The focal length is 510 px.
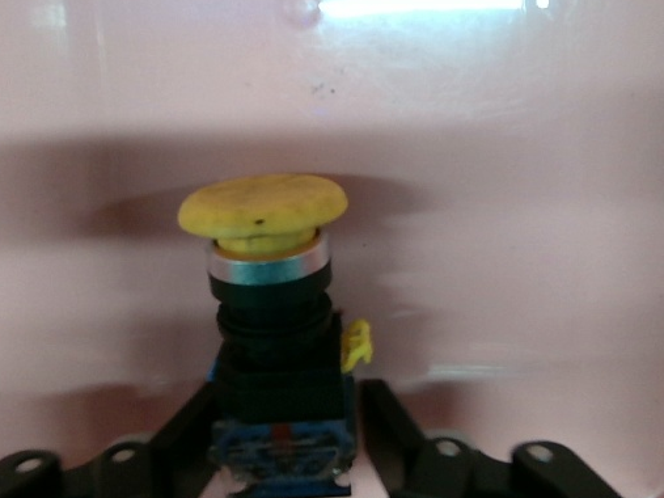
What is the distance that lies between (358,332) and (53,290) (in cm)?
8.8

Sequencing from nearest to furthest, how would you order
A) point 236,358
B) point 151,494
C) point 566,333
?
point 151,494 → point 236,358 → point 566,333

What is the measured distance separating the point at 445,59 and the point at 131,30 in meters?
0.08

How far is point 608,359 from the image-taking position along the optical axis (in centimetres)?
14.8

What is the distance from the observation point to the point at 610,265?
14.0 cm

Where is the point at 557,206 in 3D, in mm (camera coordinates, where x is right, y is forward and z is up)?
(61, 136, 12)

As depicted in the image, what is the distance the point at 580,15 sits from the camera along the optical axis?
123 mm

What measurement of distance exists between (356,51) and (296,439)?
9.7cm

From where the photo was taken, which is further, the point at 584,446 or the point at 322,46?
the point at 584,446

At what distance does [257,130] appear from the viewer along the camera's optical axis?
13.2 cm

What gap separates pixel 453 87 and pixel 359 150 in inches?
1.14

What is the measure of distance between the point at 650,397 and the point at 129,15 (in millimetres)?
180

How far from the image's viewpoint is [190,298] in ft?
0.48

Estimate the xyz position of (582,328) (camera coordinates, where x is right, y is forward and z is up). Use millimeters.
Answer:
(72, 146, -23)

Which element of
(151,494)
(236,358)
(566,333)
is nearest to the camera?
(151,494)

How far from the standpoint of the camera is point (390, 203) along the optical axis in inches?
5.39

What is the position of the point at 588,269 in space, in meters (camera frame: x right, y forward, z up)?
(0.071, 0.141, -0.006)

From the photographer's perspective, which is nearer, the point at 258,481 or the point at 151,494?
the point at 151,494

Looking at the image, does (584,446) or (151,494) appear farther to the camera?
(584,446)

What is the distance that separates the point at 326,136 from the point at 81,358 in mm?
97

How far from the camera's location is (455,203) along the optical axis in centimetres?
13.7

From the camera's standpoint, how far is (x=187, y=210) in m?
0.11

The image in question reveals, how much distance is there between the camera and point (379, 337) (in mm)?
148
